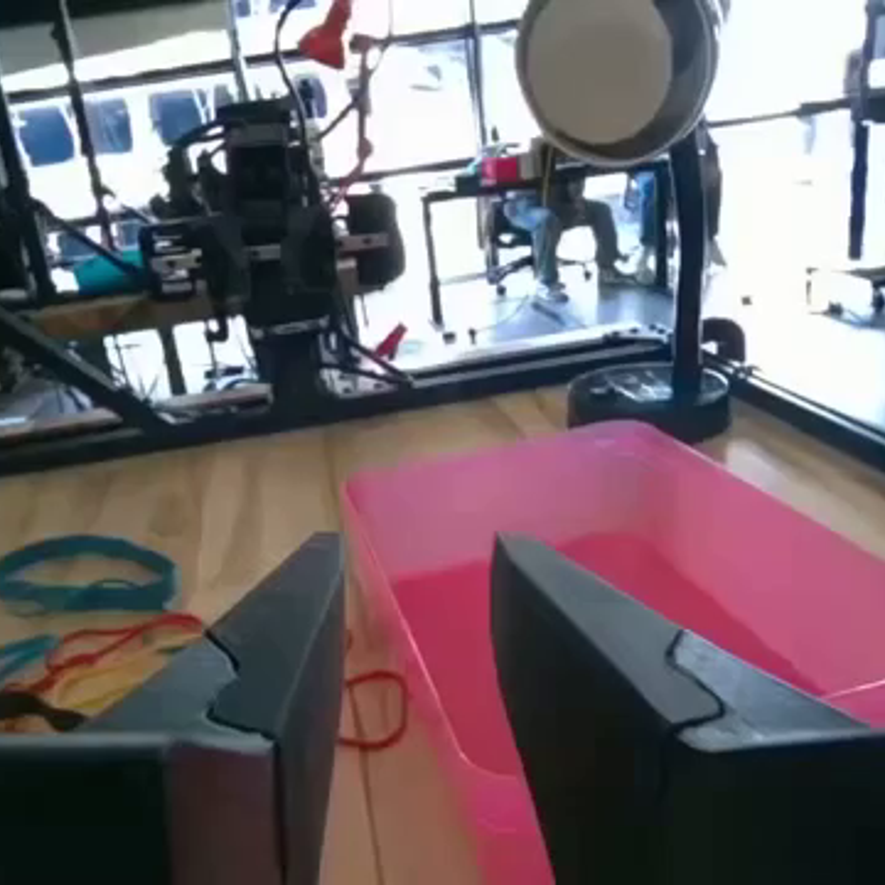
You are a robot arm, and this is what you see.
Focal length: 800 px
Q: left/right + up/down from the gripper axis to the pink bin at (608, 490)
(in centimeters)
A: 14.2 cm to the right / 14.5 cm down.
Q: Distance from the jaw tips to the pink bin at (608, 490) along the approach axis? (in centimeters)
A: 35.1 cm.
